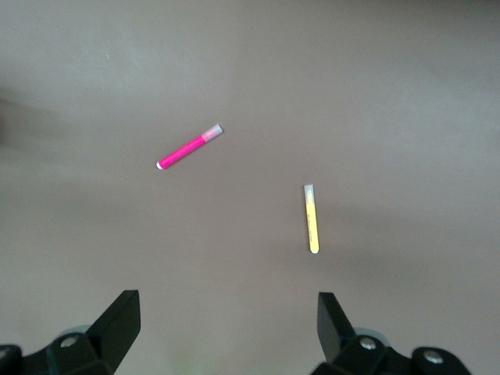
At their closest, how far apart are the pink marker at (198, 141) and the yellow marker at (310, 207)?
18 centimetres
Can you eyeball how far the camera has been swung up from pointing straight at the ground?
12 deg
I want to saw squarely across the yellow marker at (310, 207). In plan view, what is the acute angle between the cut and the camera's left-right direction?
8 deg
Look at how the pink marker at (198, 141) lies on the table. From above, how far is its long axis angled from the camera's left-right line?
31 deg
